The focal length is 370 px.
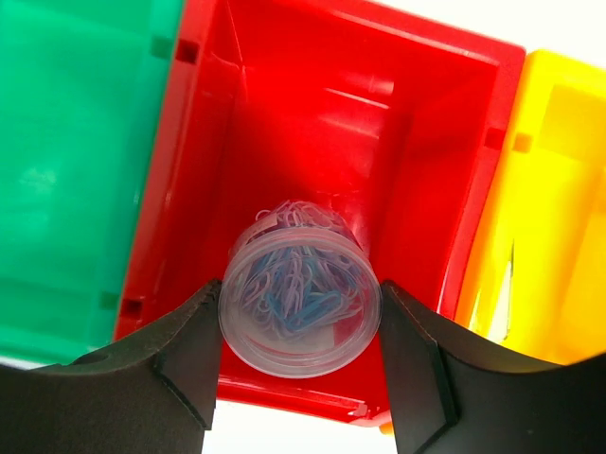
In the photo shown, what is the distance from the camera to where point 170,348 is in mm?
80

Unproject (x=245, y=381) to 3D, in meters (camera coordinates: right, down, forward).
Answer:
(-0.028, 0.068, 0.166)

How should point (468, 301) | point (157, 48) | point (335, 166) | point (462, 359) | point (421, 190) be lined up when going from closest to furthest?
1. point (462, 359)
2. point (157, 48)
3. point (468, 301)
4. point (421, 190)
5. point (335, 166)

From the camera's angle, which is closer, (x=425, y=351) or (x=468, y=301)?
(x=425, y=351)

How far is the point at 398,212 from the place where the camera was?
0.196 meters

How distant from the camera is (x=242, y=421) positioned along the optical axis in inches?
8.30

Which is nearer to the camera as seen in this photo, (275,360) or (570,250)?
(275,360)

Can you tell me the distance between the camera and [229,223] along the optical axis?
20.0 centimetres

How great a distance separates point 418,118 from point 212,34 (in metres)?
0.112

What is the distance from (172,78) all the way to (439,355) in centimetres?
10.8

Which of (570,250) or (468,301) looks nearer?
(468,301)

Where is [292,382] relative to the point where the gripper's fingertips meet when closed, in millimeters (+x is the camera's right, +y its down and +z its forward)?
(-5, 46, 20)

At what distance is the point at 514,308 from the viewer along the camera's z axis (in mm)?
222

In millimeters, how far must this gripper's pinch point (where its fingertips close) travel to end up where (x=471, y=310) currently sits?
68

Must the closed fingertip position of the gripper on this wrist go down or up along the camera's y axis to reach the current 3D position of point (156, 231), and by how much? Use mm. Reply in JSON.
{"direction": "up", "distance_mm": 23}

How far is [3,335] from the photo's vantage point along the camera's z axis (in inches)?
6.17

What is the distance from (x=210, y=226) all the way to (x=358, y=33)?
0.118 m

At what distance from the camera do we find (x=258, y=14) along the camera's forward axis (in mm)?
131

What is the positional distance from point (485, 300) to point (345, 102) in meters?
0.118

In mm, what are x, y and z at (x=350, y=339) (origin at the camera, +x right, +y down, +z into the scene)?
(15, 39, 132)

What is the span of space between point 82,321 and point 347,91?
0.171 m

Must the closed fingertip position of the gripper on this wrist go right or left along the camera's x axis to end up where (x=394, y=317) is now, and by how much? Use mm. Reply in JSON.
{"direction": "right", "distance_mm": 27}

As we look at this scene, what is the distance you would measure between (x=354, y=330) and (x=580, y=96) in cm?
12.6

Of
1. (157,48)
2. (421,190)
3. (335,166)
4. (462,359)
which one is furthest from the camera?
(335,166)

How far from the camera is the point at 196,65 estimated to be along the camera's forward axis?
0.380 ft

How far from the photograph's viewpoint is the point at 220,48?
0.135 meters

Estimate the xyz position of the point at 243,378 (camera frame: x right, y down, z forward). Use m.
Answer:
(-0.029, 0.067, 0.166)
